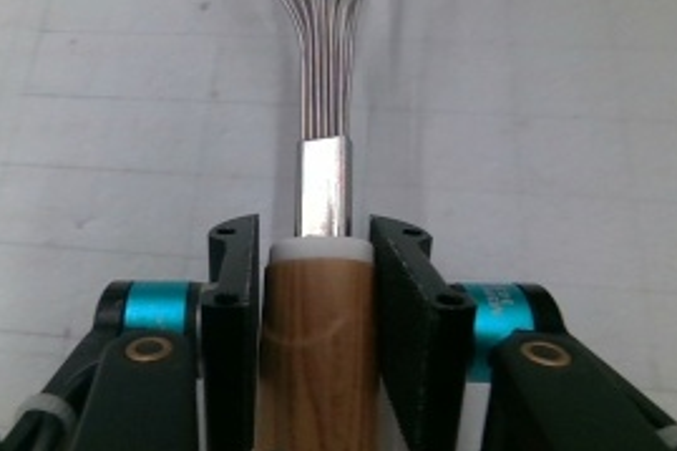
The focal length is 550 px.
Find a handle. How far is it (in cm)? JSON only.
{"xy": [315, 444], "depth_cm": 7.4}
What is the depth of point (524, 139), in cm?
12.5
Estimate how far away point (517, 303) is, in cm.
7.3
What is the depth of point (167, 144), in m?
0.129
